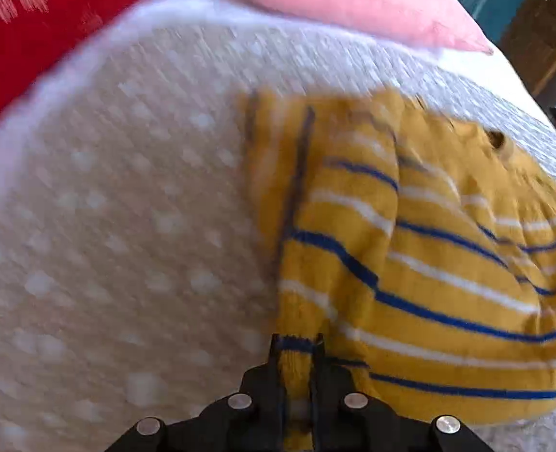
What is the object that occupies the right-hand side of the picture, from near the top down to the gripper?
It is a rumpled yellow piece of fabric, possibly a garment, with dark blue and white stripes.
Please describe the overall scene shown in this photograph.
A yellow garment or cloth with dark blue and white stripes lies rumpled on a beige surface with a pale speckled pattern. The dark edge of a gripper, dotted with round metallic fasteners, intrudes at the bottom of the view. Pink, red and white areas are partly visible along the top of the image.
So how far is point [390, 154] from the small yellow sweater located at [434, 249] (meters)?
0.055
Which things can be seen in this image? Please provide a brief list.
Striped fabric item, patterned surface, dark gripper edge, pink item
